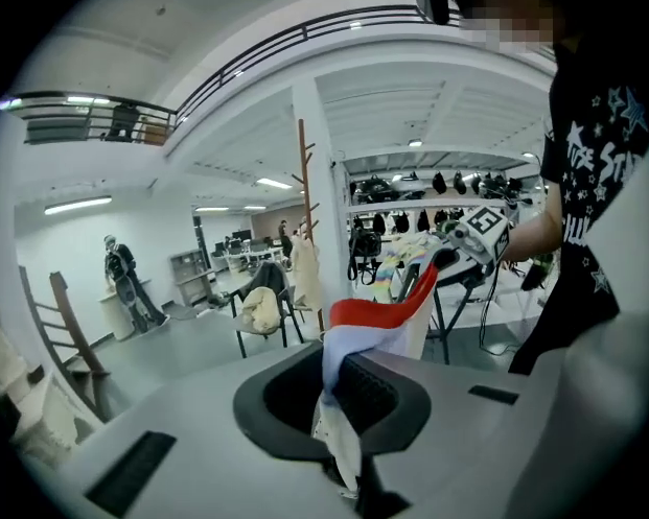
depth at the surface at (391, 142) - 2595 mm
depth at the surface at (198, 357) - 1166 mm
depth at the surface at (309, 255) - 949 mm
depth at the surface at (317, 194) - 1182 mm
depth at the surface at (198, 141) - 1362 mm
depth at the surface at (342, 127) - 2144 mm
